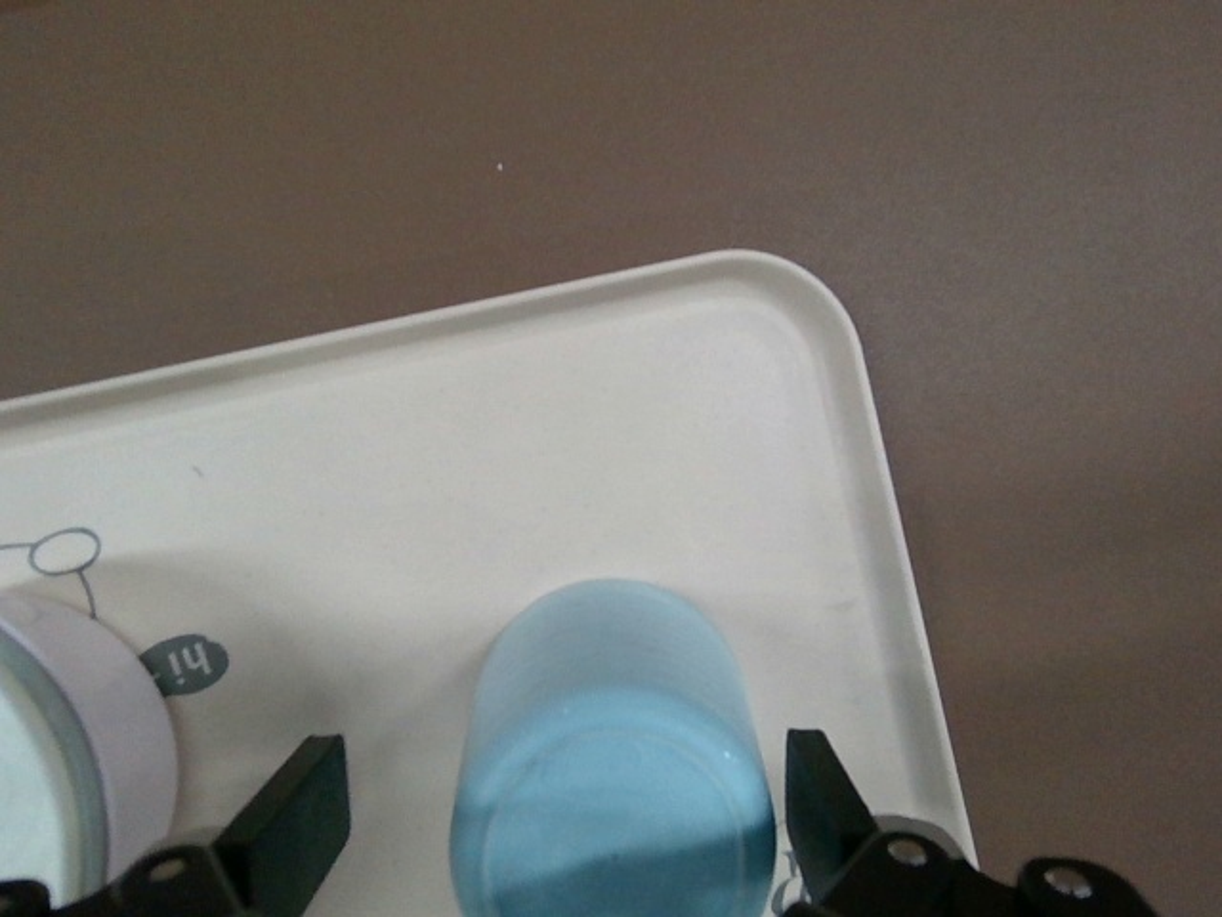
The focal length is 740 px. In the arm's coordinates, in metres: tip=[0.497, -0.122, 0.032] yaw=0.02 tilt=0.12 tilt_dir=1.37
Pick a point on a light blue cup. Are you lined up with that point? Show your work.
Light blue cup: pixel (613, 801)
Where the gripper would land: (570, 746)
Offset right in the image ≈ 0.009 m
Offset up in the image ≈ 0.007 m (measured parallel to the ground, though from here the point appears below the landing spot)
Image right, in the arm's axes = (cos(yaw), sin(yaw)) = (cos(0.02), sin(0.02)) = (1.000, 0.020)
Image up, in the arm's axes = (-sin(yaw), cos(yaw)) = (-0.020, 1.000)
Move = offset right × image right + offset up × image up = 0.009 × (1.000, 0.020) + 0.007 × (-0.020, 1.000) = (0.009, 0.007) m
New position = tip + move = (0.497, -0.122) + (0.009, 0.007) = (0.506, -0.115) m
Distance to move = √(0.009² + 0.007²) = 0.011 m
Lined up (within 0.02 m)? 0.011 < 0.02, so yes
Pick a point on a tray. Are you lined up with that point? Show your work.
Tray: pixel (329, 511)
Where the gripper would land: (570, 746)
Offset right in the image ≈ -0.067 m
Offset up in the image ≈ 0.052 m
Image right, in the arm's axes = (cos(yaw), sin(yaw)) = (cos(0.02), sin(0.02)) = (1.000, 0.020)
Image up, in the arm's axes = (-sin(yaw), cos(yaw)) = (-0.020, 1.000)
Move = offset right × image right + offset up × image up = -0.067 × (1.000, 0.020) + 0.052 × (-0.020, 1.000) = (-0.068, 0.051) m
New position = tip + move = (0.497, -0.122) + (-0.068, 0.051) = (0.429, -0.071) m
Distance to move = √((-0.068)² + 0.051²) = 0.085 m
Lined up (within 0.02 m)? 0.085 ≥ 0.02, so no
